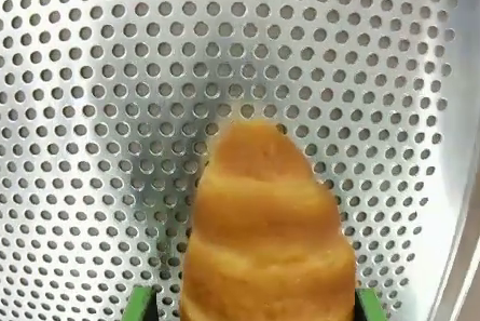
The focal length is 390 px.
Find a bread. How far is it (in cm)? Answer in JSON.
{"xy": [266, 305], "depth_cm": 11.6}
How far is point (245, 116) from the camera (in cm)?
13.8
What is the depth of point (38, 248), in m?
0.151
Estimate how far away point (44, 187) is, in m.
0.140
